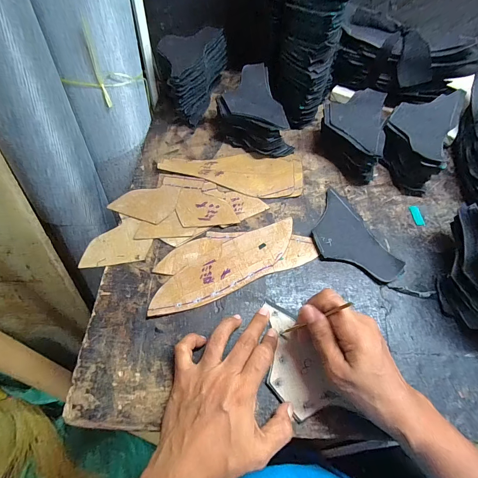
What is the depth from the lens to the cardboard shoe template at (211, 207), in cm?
39.9
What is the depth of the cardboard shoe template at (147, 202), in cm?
39.8
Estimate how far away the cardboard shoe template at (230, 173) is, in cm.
43.0
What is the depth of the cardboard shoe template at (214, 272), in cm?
35.4
